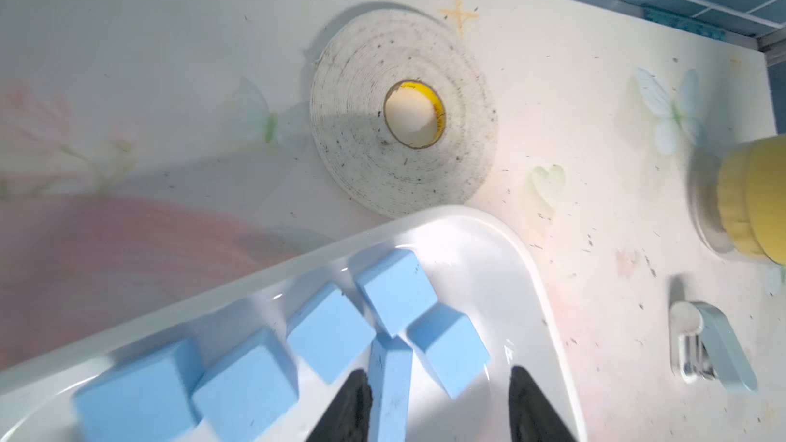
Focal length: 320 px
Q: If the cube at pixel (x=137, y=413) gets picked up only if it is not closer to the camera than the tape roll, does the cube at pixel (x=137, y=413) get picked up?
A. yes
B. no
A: B. no
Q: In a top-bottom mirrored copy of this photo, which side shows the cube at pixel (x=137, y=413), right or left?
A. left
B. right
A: A. left
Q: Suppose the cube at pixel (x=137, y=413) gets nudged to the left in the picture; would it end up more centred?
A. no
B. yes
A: A. no
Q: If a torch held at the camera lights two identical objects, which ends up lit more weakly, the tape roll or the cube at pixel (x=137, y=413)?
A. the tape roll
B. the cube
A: A. the tape roll
